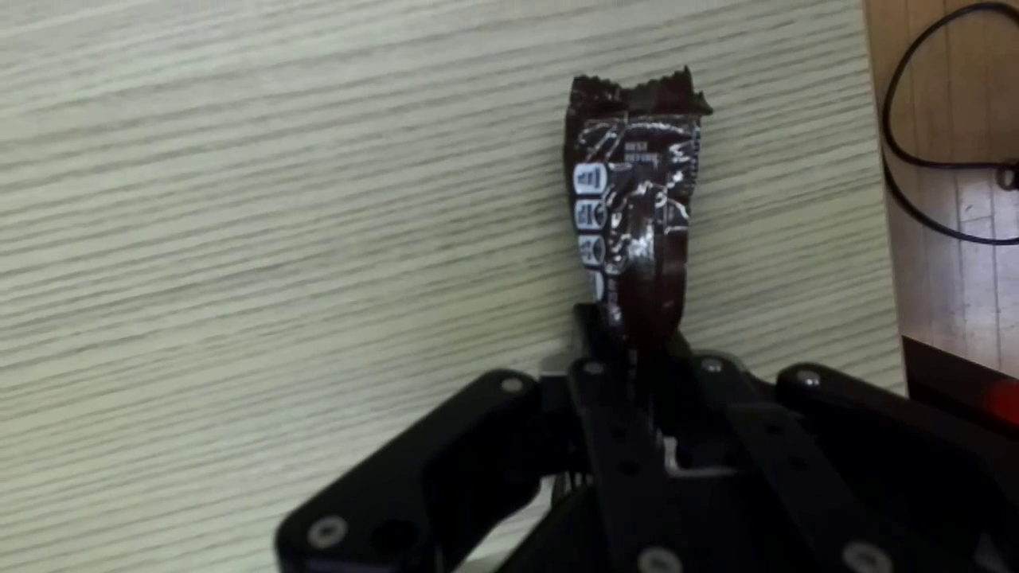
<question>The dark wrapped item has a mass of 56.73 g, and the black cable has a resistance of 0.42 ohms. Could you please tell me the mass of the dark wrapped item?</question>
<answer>56.73 g</answer>
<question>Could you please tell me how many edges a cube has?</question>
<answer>A cube has twelve edges.</answer>
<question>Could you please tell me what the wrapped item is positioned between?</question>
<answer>The wrapped item is between the jaws of the black gripper.</answer>
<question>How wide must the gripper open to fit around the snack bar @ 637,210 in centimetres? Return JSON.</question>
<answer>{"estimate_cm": 2.9}</answer>
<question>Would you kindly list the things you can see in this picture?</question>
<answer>Wrapped snack, black gripper, pale wood-grain surface, black cable, wooden floor.</answer>
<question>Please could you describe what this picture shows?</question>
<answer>A black gripper is at one end of a dark, shiny wrapped snack above a pale wood-grain surface, with a black cable on the wooden floor to the right.</answer>
